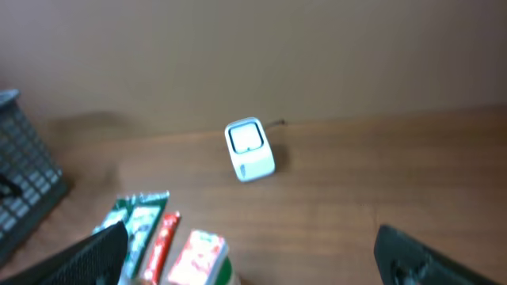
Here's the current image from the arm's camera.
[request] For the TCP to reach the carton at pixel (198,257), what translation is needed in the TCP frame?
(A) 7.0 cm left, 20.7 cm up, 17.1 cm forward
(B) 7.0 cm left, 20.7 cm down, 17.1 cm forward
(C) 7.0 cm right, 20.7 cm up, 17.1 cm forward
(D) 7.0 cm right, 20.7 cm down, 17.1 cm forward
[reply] B
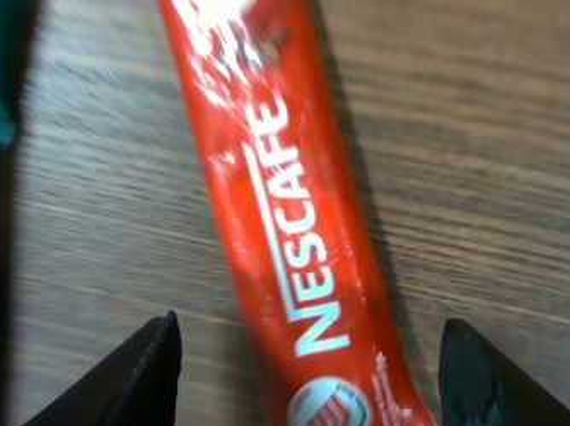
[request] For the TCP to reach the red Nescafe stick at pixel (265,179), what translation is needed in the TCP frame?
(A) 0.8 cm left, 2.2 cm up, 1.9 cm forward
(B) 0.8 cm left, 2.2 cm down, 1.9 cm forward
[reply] A
